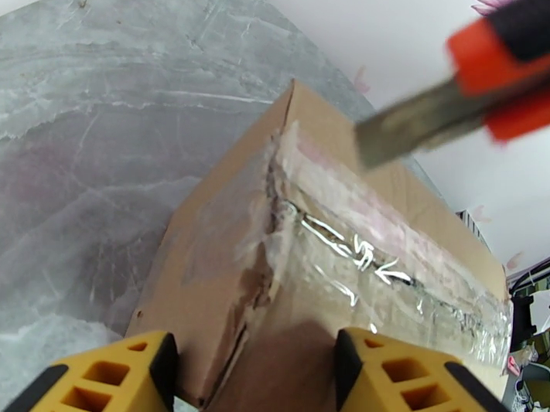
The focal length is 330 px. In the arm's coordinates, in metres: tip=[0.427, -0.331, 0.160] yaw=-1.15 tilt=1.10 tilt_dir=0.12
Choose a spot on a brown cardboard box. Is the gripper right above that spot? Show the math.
Brown cardboard box: at (327, 250)
Spot straight below the gripper: (266, 343)
Error right in the image ≈ 0.018 m
Error up in the image ≈ 0.030 m
Image right, in the arm's axes = (cos(yaw), sin(yaw)) = (cos(-1.15), sin(-1.15)) = (0.408, -0.913)
Image up, in the arm's axes = (-sin(yaw), cos(yaw)) = (0.913, 0.408)
Move = error right × image right + error up × image up = 0.018 × (0.408, -0.913) + 0.030 × (0.913, 0.408) = (0.035, -0.004) m
Goal = tip + move = (0.427, -0.331) + (0.035, -0.004) = (0.462, -0.335) m
Distance to move = √(0.035² + (-0.004)²) = 0.035 m
Lined up (within 0.02 m)? 0.035 ≥ 0.02, so no
